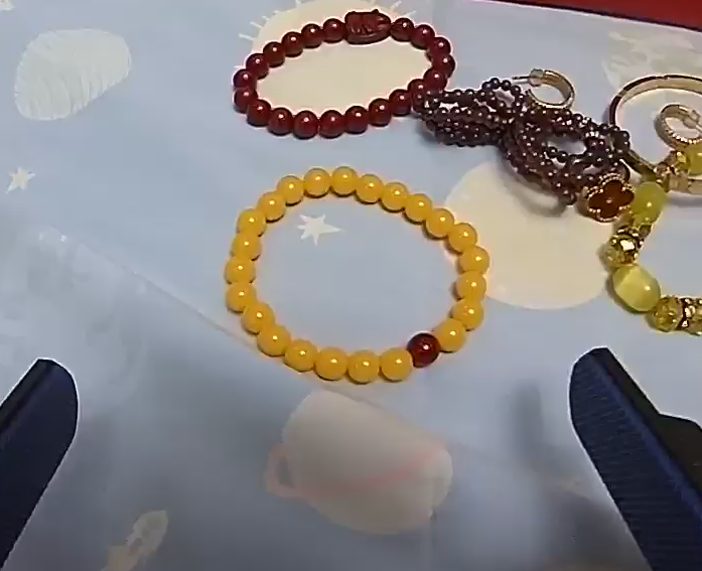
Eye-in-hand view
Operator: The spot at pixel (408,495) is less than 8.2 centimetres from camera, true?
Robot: No
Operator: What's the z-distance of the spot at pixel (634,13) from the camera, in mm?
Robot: The camera is 201 millimetres from the spot at pixel (634,13).
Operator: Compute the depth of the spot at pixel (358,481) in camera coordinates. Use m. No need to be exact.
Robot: I'd estimate 0.13 metres.
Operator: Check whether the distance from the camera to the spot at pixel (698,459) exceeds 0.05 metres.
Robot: Yes
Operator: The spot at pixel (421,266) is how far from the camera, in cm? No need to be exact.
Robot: Roughly 16 centimetres from the viewpoint.
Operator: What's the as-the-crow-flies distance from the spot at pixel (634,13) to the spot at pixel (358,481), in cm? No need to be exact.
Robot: ~19 centimetres
